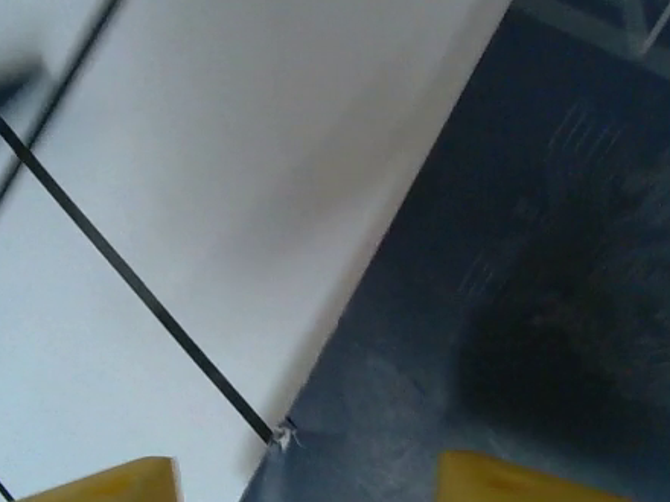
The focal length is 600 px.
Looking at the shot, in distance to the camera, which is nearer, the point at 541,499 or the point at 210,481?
the point at 541,499

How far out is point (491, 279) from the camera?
0.322 feet

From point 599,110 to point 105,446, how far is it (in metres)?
0.141

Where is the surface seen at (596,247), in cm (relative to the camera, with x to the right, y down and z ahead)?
(3.9, -0.1, 9.3)

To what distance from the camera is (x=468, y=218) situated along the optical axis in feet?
0.318

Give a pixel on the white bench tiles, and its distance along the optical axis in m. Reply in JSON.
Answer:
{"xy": [186, 198], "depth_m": 0.126}

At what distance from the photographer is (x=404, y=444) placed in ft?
0.360

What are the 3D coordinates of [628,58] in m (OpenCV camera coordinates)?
(0.040, -0.026, 0.086)

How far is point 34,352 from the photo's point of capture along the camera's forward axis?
0.157 meters

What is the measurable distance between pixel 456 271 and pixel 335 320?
31mm

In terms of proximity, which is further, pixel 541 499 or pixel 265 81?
pixel 265 81

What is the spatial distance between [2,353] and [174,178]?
0.271 feet

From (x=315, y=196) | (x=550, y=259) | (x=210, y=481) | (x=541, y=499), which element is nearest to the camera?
(x=541, y=499)

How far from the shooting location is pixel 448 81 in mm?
102

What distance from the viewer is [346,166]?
0.367 feet

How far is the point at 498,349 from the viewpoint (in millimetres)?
101

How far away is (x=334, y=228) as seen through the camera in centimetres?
11.6

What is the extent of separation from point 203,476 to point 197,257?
0.058 m

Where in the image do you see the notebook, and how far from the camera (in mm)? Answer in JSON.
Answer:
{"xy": [596, 276], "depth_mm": 94}
